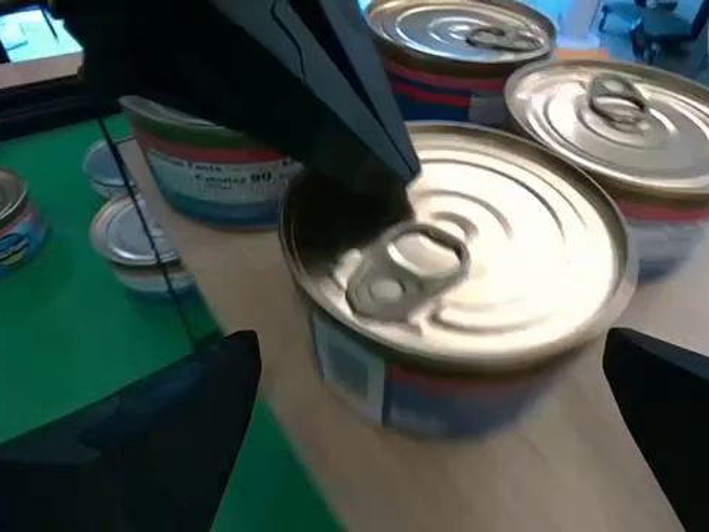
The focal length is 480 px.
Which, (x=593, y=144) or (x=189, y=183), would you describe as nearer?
(x=593, y=144)

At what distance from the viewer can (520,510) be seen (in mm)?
110

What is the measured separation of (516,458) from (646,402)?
4.2 cm

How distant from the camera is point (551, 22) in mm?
207

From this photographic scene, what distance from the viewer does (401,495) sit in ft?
0.372

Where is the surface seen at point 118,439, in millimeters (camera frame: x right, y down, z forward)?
(-30, 22, 63)

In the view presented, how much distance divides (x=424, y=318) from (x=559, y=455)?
6.0 centimetres

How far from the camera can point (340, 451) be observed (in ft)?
0.398

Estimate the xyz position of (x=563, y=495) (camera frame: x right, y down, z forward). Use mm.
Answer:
(51, 56, 112)

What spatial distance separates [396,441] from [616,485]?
56 mm

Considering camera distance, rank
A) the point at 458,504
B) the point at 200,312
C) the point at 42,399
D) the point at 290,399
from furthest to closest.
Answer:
the point at 200,312 → the point at 42,399 → the point at 290,399 → the point at 458,504

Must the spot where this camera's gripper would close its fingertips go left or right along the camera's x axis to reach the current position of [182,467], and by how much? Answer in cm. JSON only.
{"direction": "left", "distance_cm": 4.7}

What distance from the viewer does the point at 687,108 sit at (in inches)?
6.23

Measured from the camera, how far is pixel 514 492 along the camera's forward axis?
113 millimetres

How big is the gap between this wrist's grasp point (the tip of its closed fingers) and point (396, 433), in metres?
0.030

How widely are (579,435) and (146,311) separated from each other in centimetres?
29.8

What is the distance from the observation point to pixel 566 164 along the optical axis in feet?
0.421

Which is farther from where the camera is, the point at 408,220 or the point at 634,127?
the point at 634,127

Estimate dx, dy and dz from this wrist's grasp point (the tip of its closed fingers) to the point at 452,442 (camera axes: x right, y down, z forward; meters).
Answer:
(0.006, 0.027, 0.014)

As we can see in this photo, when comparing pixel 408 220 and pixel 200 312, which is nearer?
pixel 408 220

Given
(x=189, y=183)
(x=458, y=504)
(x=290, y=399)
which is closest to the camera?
(x=458, y=504)

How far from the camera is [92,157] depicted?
410 millimetres

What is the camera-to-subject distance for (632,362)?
0.300 ft

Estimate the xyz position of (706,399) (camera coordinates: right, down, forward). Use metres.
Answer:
(0.057, 0.022, 0.072)

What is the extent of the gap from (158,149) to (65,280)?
254mm

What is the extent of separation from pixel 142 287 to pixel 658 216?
12.05 inches

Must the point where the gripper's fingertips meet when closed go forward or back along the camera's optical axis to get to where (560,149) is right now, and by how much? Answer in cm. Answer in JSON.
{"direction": "forward", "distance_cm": 2.8}
